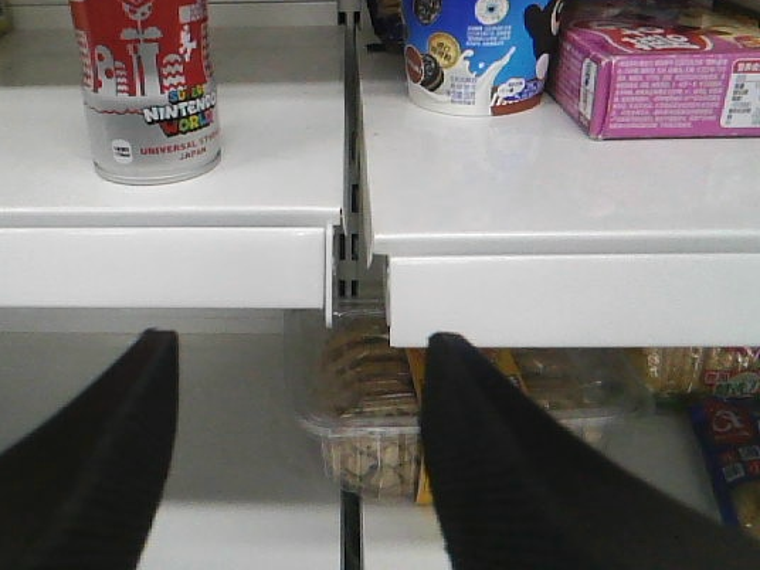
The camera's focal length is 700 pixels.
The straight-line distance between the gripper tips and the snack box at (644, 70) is 22.7cm.
